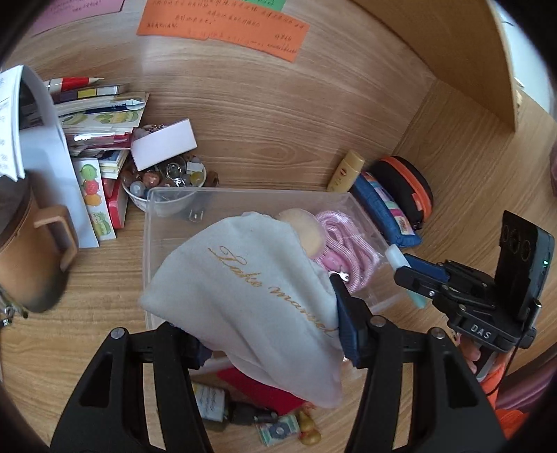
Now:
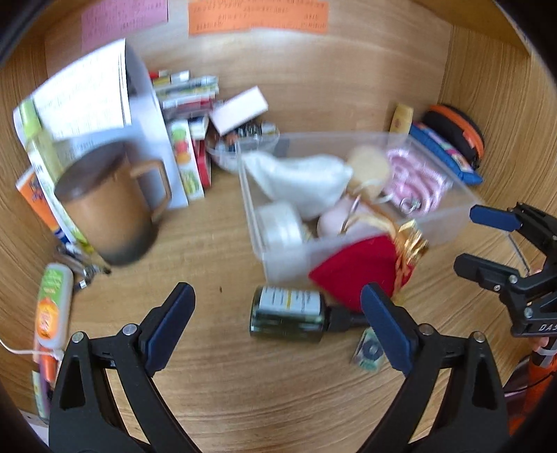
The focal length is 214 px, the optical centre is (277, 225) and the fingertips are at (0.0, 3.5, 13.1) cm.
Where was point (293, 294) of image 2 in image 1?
[198, 394]
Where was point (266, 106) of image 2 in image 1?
[195, 144]
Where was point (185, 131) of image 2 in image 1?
[95, 170]
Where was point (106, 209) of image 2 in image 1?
[13, 267]
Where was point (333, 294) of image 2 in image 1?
[239, 390]
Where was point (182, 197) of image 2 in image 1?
[92, 239]
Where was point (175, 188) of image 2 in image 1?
[84, 231]
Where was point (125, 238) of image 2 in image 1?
[36, 290]
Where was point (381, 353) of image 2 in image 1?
[287, 433]
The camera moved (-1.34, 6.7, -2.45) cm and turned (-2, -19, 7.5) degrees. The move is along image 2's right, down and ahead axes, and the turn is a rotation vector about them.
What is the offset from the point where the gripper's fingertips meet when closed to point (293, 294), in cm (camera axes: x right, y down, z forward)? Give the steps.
Match in image 1: (198, 394)
Lens distortion: too large to triangulate
Estimated depth ~ 14.6 cm
Right of the camera ~ 1.1 cm
Down from the camera ~ 4.9 cm
From the fingertips = (right, down, depth) - fingertips = (1.1, 4.9, 14.6) - (0.0, 3.5, 13.1) = (1.1, 1.4, 1.5) cm
Is that point where the fingertips would close? maybe
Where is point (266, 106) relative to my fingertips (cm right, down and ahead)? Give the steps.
Match in image 1: (195, 144)
Lens distortion: too large to triangulate
Estimated depth ~ 24.5 cm
Right of the camera ~ -1.5 cm
Down from the camera ~ -15.2 cm
From the fingertips = (right, down, depth) - fingertips = (-1.5, -15.2, 24.5) - (0.0, 3.5, 13.1) = (-1.5, -18.7, 11.4) cm
Is that point where the fingertips would close? no
